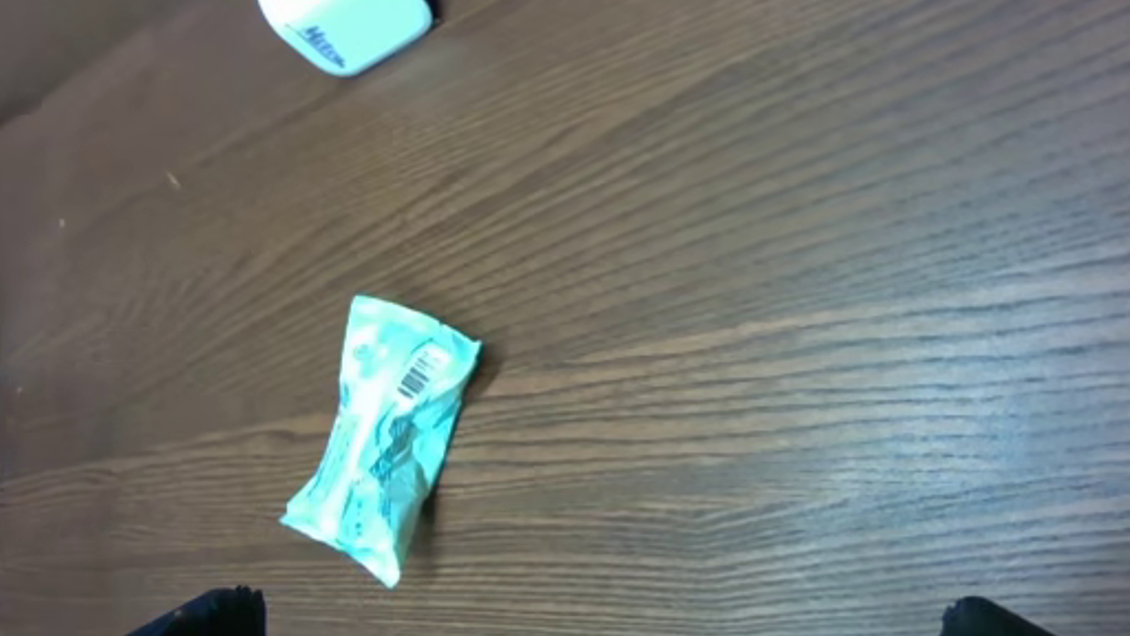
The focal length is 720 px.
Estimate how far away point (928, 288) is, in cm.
26.2
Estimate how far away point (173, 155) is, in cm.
55.3
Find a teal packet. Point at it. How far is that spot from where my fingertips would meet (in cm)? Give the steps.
Where the fingertips would meet: at (598, 630), depth ≈ 9.5 cm
Teal packet: at (409, 358), depth ≈ 34.9 cm
Ahead = object depth − fingertip depth = 34.9 − 9.5 = 25.4 cm
Right of the fingertips ≈ -9.3 cm
Down from the fingertips ≈ -3.9 cm
Straight-line distance = √(ahead² + right² + down²) = √(25.4² + (-9.3)² + (-3.9)²) = 27.3 cm
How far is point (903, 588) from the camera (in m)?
0.249
